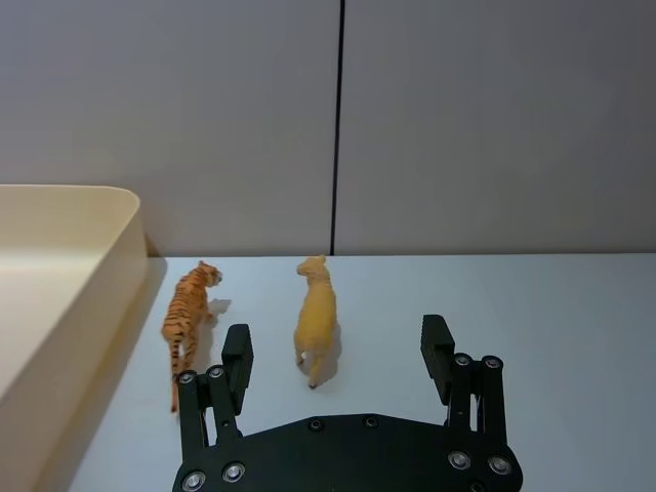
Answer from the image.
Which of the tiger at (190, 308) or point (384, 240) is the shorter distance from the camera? tiger at (190, 308)
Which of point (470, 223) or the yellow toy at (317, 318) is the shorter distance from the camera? yellow toy at (317, 318)
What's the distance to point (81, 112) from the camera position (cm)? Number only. 35
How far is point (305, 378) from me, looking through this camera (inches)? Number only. 12
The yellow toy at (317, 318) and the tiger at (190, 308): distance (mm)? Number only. 96
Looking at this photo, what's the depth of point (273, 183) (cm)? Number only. 39
